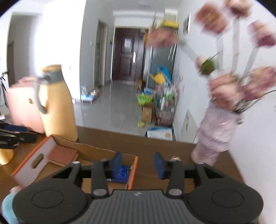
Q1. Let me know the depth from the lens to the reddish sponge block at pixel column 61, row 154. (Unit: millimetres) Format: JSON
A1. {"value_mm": 374}

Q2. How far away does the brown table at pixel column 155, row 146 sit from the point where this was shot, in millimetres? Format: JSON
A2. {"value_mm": 523}

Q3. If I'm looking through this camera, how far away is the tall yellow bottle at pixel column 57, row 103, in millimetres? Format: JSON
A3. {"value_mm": 360}

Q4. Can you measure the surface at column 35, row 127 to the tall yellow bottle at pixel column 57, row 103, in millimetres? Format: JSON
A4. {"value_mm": 244}

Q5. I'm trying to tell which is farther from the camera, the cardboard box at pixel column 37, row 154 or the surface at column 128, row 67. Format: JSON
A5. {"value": "surface at column 128, row 67"}

